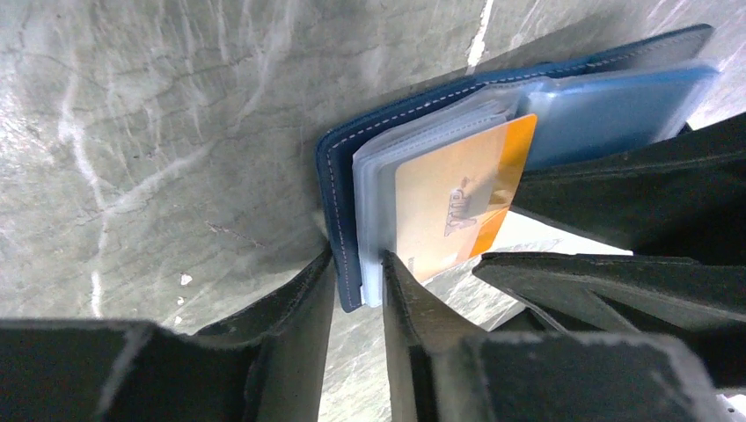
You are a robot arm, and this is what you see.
Query: What is the separation between the fingertips and the dark blue wallet in cm?
Result: 15.1cm.
Query: Camera view: the orange-gold VIP card left or right of the gripper?
Result: Right.
